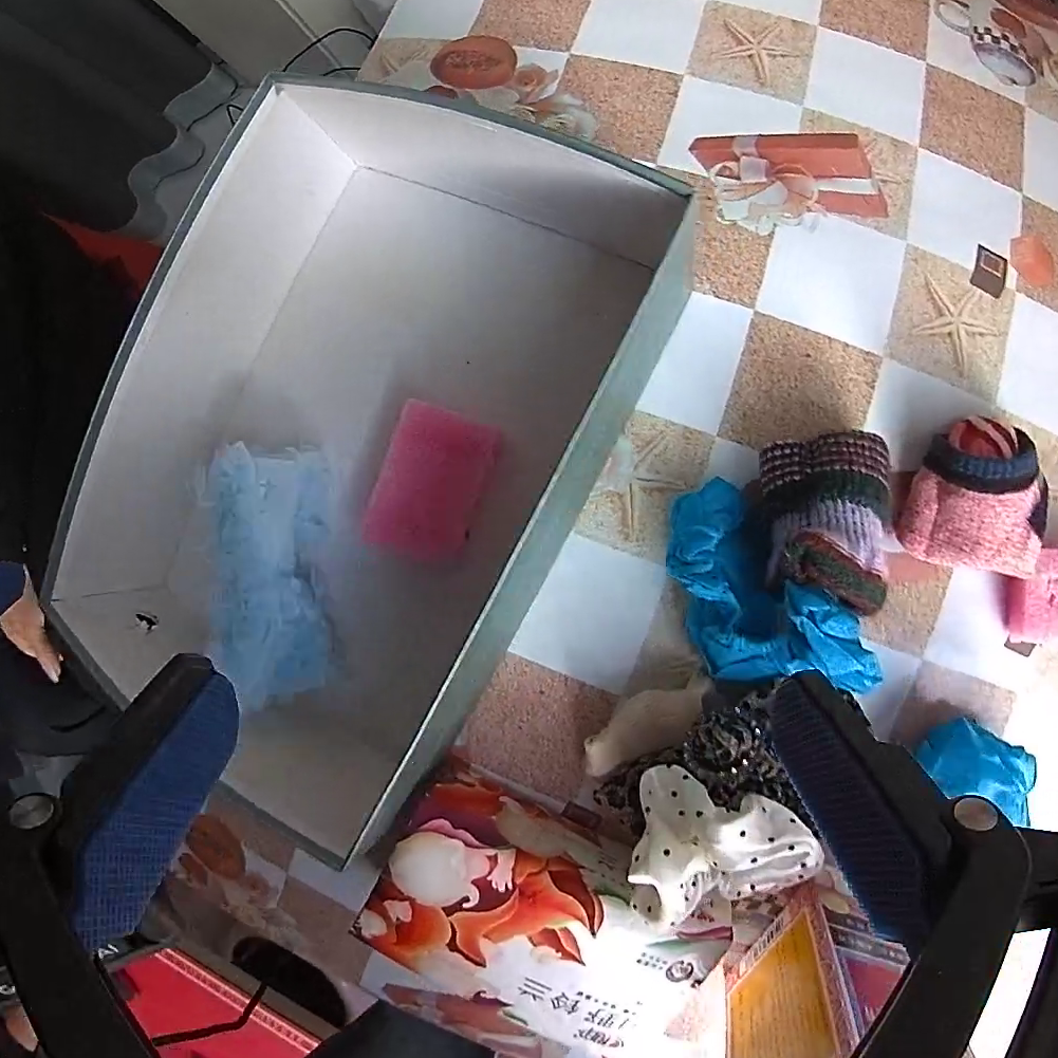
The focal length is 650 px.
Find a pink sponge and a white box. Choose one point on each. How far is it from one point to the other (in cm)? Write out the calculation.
Pink sponge: pixel (441, 458), depth ≈ 29.4 cm
White box: pixel (376, 248), depth ≈ 33.0 cm
Offset across the image ≈ 12.2 cm
Depth offset = 33.0 - 29.4 = 3.6 cm
Distance = sqrt(offset across the image^2 + depth offset^2) = sqrt(12.2^2 + 3.6^2) = 12.7 cm
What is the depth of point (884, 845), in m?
0.066
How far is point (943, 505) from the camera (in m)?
0.234
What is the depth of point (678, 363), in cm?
29.1
